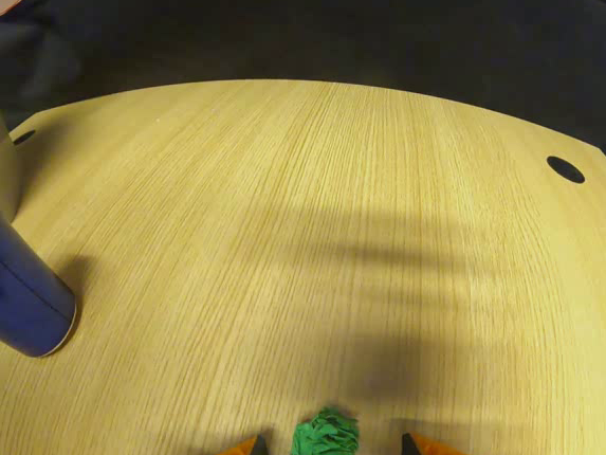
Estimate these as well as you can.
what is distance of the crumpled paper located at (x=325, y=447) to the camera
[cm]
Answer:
12.7 cm
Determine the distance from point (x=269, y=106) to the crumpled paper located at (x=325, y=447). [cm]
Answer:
41.7 cm
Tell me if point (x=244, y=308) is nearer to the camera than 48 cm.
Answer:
yes
